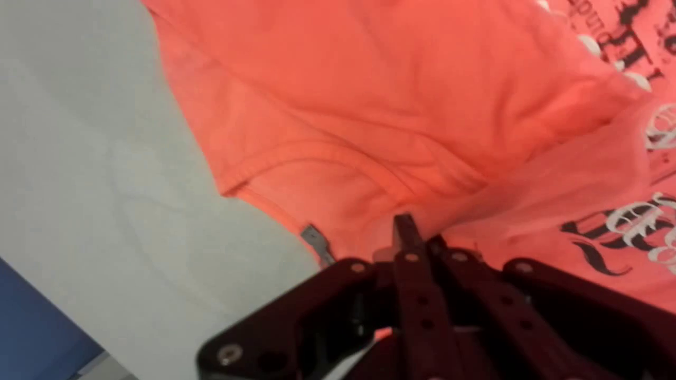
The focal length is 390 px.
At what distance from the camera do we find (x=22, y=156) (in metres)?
0.370

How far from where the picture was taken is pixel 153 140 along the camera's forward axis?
30.7 cm

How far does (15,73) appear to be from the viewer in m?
0.332

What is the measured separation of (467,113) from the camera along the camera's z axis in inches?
8.11

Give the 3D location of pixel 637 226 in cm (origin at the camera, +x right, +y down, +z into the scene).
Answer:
(15.7, 1.9, 20.4)

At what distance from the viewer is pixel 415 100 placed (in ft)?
0.702

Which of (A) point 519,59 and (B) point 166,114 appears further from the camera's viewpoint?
(B) point 166,114

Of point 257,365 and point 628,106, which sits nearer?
point 257,365

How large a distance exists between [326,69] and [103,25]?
0.181m

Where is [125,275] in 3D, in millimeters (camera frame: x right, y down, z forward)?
(-211, 84, 384)

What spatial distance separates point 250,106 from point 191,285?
0.627 ft

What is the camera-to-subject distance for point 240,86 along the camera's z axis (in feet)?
0.819

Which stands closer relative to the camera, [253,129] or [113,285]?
[253,129]

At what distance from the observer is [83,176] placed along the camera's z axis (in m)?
0.351

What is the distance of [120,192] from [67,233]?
102 millimetres

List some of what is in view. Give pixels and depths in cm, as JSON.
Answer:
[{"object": "small grey collar tag", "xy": [315, 238], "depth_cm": 27.4}, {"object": "T-shirt", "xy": [369, 69], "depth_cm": 21.6}]

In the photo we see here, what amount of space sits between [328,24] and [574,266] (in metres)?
0.196

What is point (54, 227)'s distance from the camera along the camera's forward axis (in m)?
0.394
